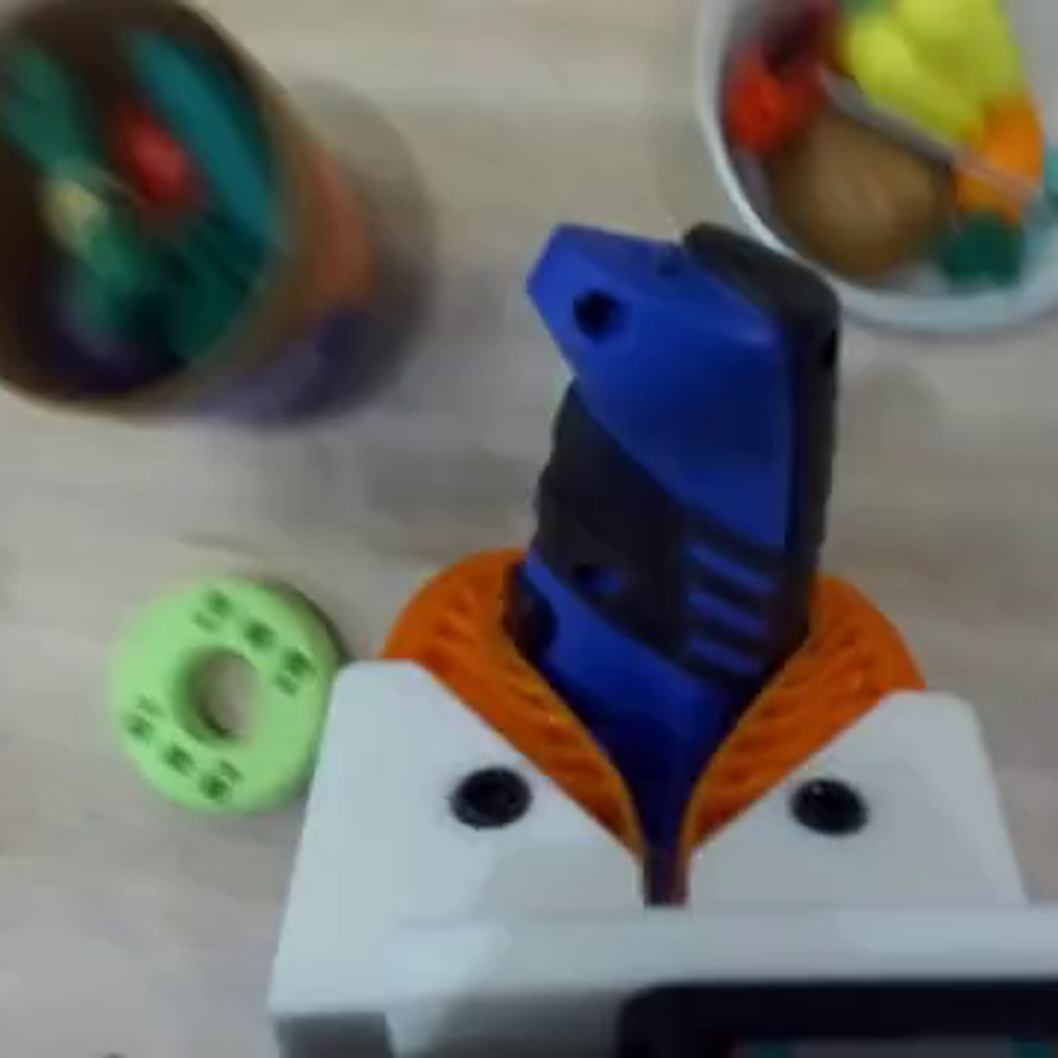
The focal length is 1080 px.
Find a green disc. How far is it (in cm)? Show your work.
Location: (224, 618)
Edge pixels: (191, 807), (246, 579)
Size in pixels = √((246 − 191)² + (807 − 579)²) = 235 px
True size ≈ 9.0 cm
Depth = focal length × true size / size in pixels = 1080 × 9.0 / 235 = 41.4 cm
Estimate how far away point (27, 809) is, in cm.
44.3
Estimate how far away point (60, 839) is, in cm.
44.1
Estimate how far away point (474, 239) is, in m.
0.432
